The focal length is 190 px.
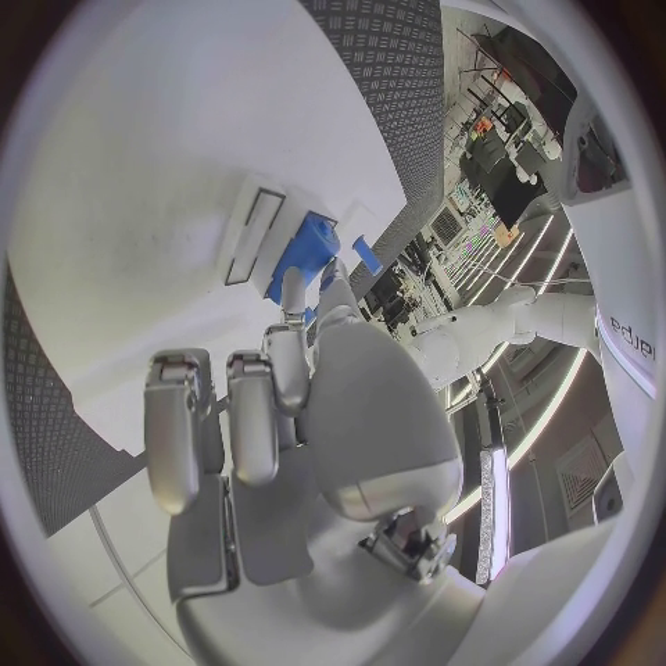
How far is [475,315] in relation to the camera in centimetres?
30.8

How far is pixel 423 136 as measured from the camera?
6.21 inches

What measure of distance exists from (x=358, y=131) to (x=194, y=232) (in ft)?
0.372

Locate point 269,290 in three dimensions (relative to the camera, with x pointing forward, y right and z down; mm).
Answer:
(136, -43, -25)

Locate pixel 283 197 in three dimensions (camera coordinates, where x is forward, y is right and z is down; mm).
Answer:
(90, -24, -59)

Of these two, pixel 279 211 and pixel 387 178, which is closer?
pixel 279 211

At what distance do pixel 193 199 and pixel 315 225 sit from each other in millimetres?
71

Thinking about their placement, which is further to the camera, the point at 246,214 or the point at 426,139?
the point at 426,139

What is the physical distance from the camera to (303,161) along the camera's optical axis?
0.092 m

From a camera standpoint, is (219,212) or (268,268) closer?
(219,212)

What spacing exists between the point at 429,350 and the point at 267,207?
0.301 metres

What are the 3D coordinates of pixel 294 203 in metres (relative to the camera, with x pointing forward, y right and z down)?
(0.100, -0.019, -0.061)

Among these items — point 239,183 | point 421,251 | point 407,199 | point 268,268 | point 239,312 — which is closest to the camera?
point 239,183

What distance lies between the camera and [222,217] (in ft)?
0.268

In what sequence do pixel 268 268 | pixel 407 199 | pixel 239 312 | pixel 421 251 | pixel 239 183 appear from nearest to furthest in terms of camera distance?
pixel 239 183 < pixel 268 268 < pixel 239 312 < pixel 407 199 < pixel 421 251

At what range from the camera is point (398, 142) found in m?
0.138

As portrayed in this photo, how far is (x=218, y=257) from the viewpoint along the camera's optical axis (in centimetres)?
9.9

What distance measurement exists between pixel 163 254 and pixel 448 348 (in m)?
0.377

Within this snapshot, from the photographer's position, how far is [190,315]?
0.376 feet

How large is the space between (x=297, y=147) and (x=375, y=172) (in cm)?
10.0

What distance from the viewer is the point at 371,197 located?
181 mm

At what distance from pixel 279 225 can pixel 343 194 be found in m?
0.072

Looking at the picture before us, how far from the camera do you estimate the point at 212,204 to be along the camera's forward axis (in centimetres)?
7.2
